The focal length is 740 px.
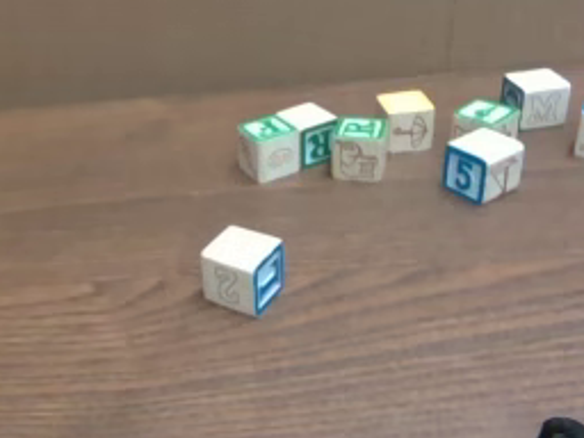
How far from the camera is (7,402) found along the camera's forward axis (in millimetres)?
319

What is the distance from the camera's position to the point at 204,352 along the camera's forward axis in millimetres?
349

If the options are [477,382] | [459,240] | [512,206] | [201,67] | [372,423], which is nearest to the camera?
[372,423]

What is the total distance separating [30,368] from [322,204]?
0.202 meters

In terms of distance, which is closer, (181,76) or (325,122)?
(325,122)

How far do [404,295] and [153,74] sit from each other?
32.5cm

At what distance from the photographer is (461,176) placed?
458 millimetres

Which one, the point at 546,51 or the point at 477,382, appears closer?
the point at 477,382

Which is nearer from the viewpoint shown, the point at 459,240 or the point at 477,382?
the point at 477,382

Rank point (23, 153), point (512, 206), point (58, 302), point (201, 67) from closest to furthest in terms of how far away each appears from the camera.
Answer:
point (58, 302) < point (512, 206) < point (23, 153) < point (201, 67)

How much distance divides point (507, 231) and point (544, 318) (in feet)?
0.236

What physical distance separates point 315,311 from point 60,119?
1.012 ft

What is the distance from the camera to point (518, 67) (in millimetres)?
633

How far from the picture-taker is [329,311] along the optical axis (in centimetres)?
37.6

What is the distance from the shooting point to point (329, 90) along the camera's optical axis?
1.993 feet

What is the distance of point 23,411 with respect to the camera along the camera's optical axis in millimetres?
315

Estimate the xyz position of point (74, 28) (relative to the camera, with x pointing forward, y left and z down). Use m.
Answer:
(0.587, 0.179, -0.158)

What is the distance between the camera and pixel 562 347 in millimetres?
356

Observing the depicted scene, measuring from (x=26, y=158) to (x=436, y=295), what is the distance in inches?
12.15

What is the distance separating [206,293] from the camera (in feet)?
1.243

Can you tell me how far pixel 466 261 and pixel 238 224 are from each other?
0.411ft

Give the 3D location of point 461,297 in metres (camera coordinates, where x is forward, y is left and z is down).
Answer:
(0.385, -0.079, 0.038)

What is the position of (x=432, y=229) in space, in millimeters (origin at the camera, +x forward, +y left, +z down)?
(436, -74, 5)
